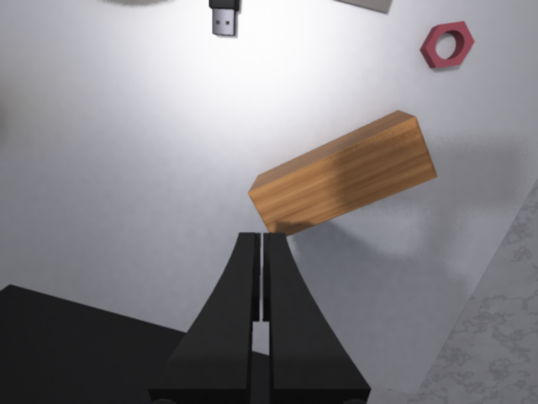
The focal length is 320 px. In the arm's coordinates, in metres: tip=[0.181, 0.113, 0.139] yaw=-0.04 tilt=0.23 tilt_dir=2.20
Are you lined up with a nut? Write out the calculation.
Nut: at (460, 48)
Spot straight below the gripper: (273, 206)
Gap right in the image: about 0.087 m
Gap up in the image: about 0.079 m
Image right, in the arm's axes = (cos(yaw), sin(yaw)) = (cos(-0.04), sin(-0.04)) = (0.999, -0.040)
Image up, in the arm's axes = (-sin(yaw), cos(yaw)) = (0.040, 0.999)
Move = gap right * image right + gap up * image up = 0.087 * (0.999, -0.040) + 0.079 * (0.040, 0.999) = (0.090, 0.075) m
New position = tip + move = (0.181, 0.113) + (0.090, 0.075) = (0.271, 0.188) m
Length of the move = sqrt(0.090^2 + 0.075^2) = 0.117 m
Lined up (within 0.02 m)? 0.117 >= 0.02, so no
